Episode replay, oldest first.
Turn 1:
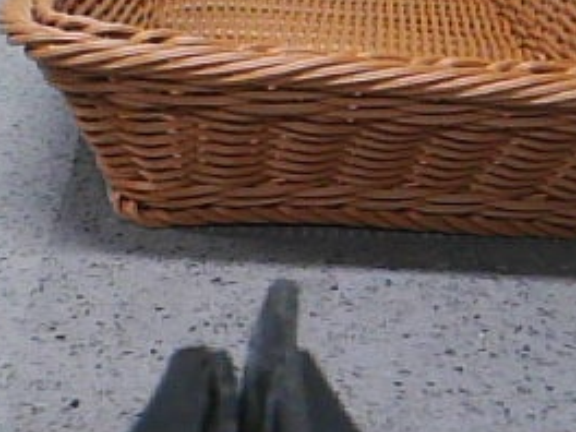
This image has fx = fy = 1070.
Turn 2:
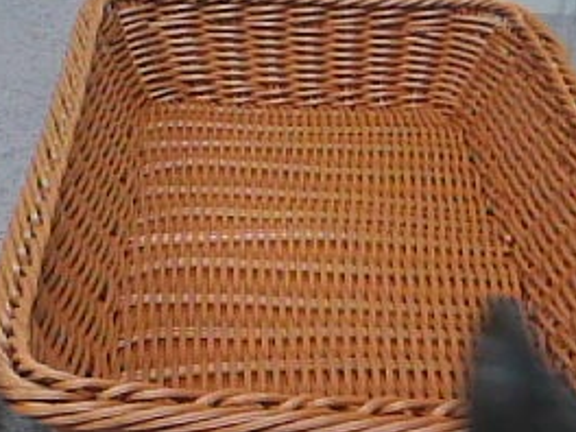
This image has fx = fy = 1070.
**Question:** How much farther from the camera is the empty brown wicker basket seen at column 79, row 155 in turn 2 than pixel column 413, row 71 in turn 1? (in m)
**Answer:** 0.161 metres

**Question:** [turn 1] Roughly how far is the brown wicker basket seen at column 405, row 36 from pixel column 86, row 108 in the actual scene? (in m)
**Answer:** 0.232 metres

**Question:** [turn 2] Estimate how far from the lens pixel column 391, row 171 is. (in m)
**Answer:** 0.534 metres

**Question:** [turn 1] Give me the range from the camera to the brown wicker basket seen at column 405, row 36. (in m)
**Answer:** 0.489 metres

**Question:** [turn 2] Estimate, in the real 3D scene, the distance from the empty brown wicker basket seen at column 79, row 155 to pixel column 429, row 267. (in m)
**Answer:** 0.157 metres

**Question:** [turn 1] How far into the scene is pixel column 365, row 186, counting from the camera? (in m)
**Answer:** 0.314 metres

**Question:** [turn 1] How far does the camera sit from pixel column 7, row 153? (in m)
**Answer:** 0.366 metres

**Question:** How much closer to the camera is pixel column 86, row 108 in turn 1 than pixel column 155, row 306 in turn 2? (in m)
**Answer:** 0.136 metres

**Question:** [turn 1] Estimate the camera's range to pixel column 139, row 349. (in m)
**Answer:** 0.269 metres

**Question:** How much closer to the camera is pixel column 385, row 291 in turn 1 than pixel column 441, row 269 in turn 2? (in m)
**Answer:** 0.161 metres

